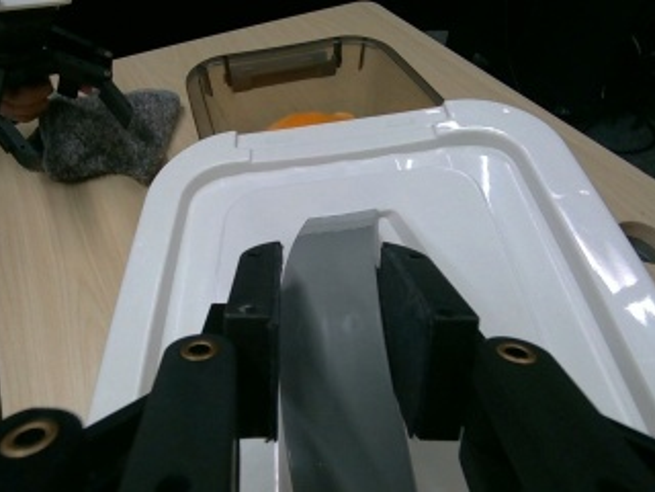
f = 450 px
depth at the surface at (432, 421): 0.076 m
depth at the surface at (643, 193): 0.459 m
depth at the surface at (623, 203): 0.448 m
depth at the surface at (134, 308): 0.148 m
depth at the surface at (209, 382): 0.061 m
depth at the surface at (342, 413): 0.079 m
